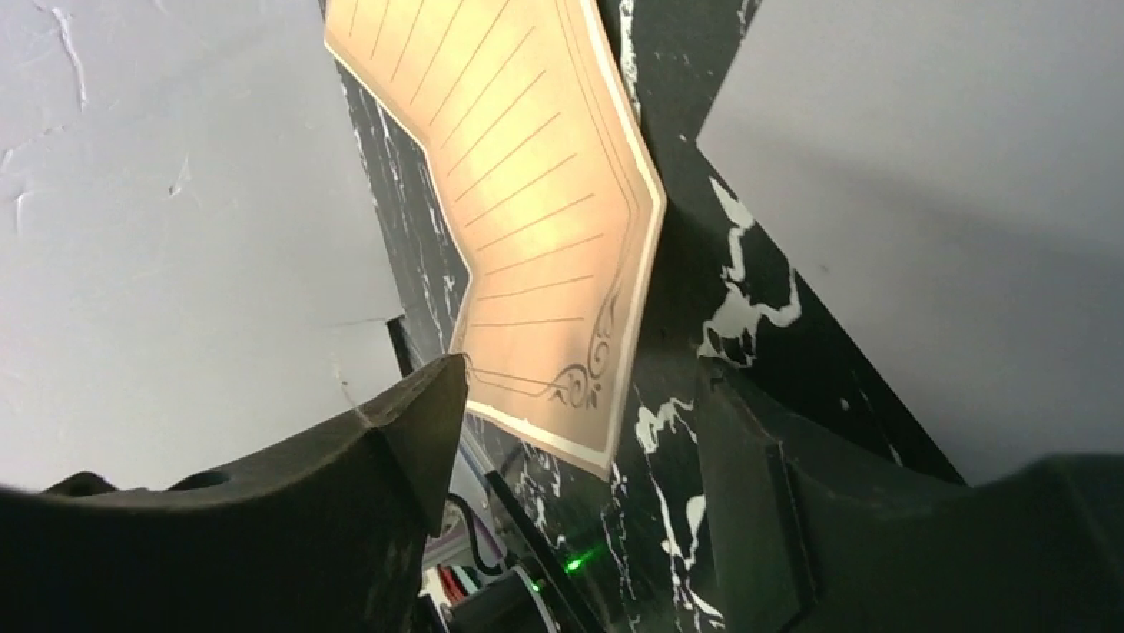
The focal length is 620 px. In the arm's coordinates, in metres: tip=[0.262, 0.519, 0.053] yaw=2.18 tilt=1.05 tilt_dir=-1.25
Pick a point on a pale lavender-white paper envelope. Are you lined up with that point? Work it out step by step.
Pale lavender-white paper envelope: pixel (988, 161)
Spot straight below the gripper: (627, 347)
Error right in the image ≈ 0.059 m
Error up in the image ≈ 0.069 m
Image right, in the arm's axes = (cos(yaw), sin(yaw)) = (cos(2.18), sin(2.18)) = (-0.572, 0.820)
Image up, in the arm's axes = (-sin(yaw), cos(yaw)) = (-0.820, -0.572)
Move = error right × image right + error up × image up = 0.059 × (-0.572, 0.820) + 0.069 × (-0.820, -0.572) = (-0.090, 0.009) m
Target = tip + move = (0.262, 0.519) + (-0.090, 0.009) = (0.172, 0.528) m
Length of the move = √((-0.090)² + 0.009²) = 0.090 m
Lined up (within 0.02 m)? 0.090 ≥ 0.02, so no
